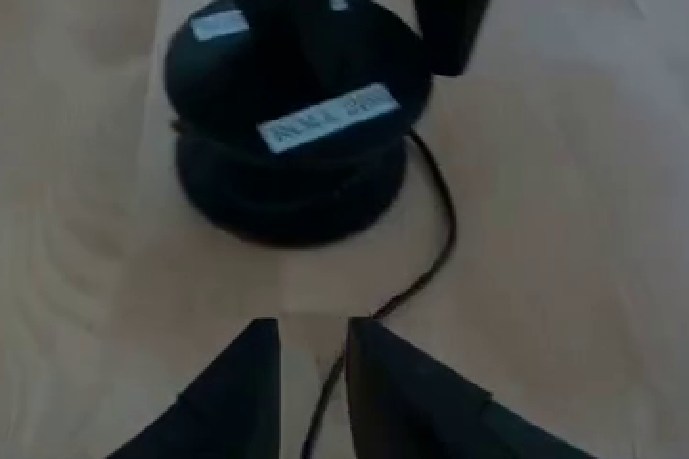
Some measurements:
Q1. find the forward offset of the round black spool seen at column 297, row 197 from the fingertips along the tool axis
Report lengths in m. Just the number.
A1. 0.054

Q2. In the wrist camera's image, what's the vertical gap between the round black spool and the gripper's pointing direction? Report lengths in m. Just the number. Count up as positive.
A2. 0.011

